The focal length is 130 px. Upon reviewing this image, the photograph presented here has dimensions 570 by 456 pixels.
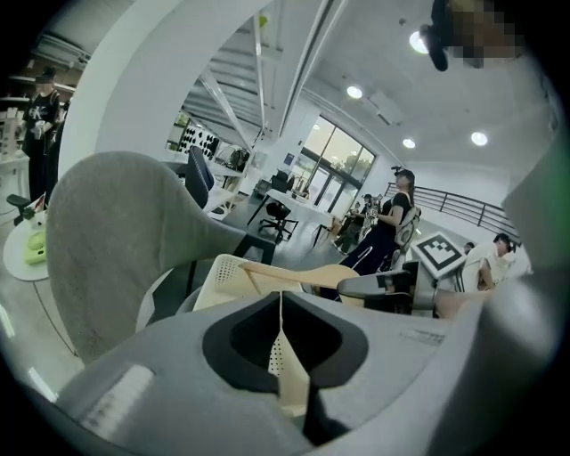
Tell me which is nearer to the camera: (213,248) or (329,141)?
(213,248)

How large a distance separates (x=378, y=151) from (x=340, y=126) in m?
2.16

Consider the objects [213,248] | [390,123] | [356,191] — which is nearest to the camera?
[213,248]

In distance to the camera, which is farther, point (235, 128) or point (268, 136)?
point (268, 136)

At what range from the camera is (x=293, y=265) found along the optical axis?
177.4 cm

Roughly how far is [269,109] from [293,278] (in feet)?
13.79

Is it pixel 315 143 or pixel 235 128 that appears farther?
pixel 315 143

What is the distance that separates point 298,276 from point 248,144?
1.78m

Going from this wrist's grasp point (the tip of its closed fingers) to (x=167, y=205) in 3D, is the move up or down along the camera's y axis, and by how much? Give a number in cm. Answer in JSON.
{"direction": "up", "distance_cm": 9.6}

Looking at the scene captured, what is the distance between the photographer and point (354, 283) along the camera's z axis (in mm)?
175

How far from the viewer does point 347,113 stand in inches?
164.48

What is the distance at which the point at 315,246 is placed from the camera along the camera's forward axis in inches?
113.95

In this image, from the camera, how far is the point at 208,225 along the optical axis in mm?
345

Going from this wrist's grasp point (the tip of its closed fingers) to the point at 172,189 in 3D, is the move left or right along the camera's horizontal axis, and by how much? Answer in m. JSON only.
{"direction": "left", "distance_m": 0.242}

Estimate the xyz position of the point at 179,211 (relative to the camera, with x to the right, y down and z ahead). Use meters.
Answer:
(-0.235, -0.032, 0.262)

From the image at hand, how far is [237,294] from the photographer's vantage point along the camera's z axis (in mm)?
399

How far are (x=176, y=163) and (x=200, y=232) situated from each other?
42.0 centimetres

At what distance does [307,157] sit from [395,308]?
19.848ft

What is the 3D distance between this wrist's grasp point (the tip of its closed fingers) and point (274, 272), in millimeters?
158

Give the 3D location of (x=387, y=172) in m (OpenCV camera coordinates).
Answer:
(5.206, -2.625, 5.380)

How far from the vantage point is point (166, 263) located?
0.26 meters

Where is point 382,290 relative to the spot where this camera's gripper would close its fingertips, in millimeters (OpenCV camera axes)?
(124, 33, 32)

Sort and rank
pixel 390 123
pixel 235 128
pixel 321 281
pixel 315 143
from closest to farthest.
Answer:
pixel 321 281 < pixel 235 128 < pixel 390 123 < pixel 315 143

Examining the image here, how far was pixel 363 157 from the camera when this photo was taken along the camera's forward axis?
5.54 metres

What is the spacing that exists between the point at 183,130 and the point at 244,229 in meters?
5.91

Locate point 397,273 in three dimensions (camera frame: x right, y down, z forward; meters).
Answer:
(0.157, 0.066, 0.144)

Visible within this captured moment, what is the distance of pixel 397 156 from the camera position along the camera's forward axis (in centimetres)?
478.5
